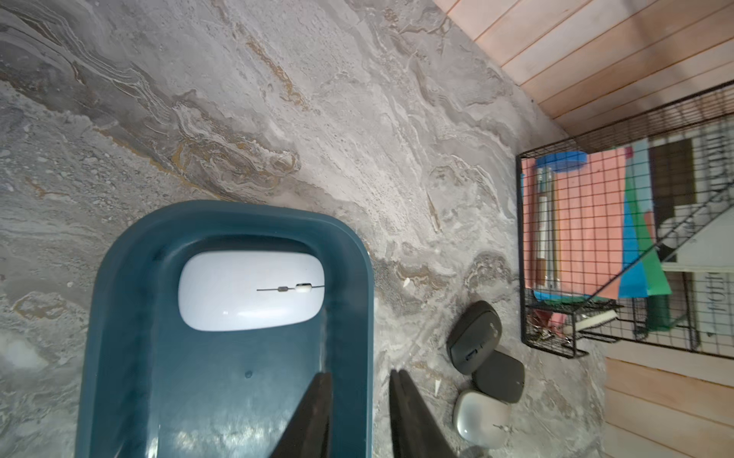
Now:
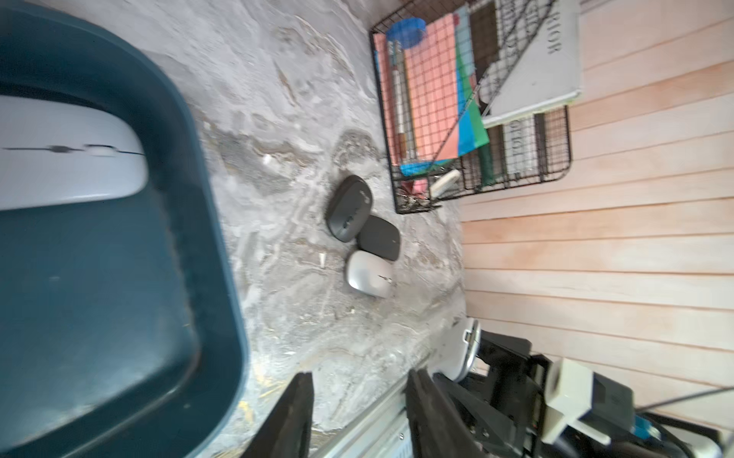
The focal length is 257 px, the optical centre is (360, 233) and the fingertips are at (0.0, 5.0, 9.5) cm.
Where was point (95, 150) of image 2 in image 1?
[300, 289]
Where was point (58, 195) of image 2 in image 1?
[270, 321]
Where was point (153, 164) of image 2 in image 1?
[327, 290]
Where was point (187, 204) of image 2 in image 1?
[347, 330]
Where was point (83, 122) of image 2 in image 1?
[299, 267]
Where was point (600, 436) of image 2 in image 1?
out of view
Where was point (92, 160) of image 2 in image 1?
[296, 296]
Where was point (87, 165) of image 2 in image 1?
[292, 299]
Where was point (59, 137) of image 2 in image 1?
[285, 280]
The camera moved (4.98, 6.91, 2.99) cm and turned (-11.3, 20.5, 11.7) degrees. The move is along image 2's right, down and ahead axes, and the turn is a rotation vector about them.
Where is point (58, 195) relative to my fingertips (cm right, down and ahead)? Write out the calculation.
Same point in image 1: (270, 321)
Lens distortion: small
Corrected for the turn = (270, 321) rotated by (11.3, -20.5, -11.7) degrees = (176, 307)
Disparity in x = 176 - 58 = 118 px
Pixels from centre = 176 - 360 = -184 px
Depth = (focal length * move right - pixels from centre * move ahead) / disparity = (257 * 4.98 - (-184) * 2.99) / 118 = (1279.86 - (-550.16)) / 118 = 1830.02 / 118 = 15.5 cm
Right of the camera = (x - centre x) * depth / focal length = (58 - 360) * 15.5 / 257 = -18.2 cm
Down from the camera = (y - centre y) * depth / focal length = (195 - 233) * 15.5 / 257 = -2.3 cm
Offset = (right, down, depth) - fingertips = (-18.2, -2.3, 15.5) - (0.0, 5.0, 9.5) = (-18.2, -7.3, 6.0) cm
Between the fingers? no
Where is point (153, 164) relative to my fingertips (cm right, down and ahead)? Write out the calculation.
Same point in image 1: (327, 290)
Lens distortion: small, but non-square pixels can throw off triangulation
Depth ≈ 19.8 cm
Right of the camera ≈ -15.9 cm
Down from the camera ≈ -5.0 cm
Offset = (right, down, depth) - fingertips = (-15.9, -5.0, 19.8) - (0.0, 5.0, 9.5) = (-15.9, -10.0, 10.3) cm
Between the fingers? no
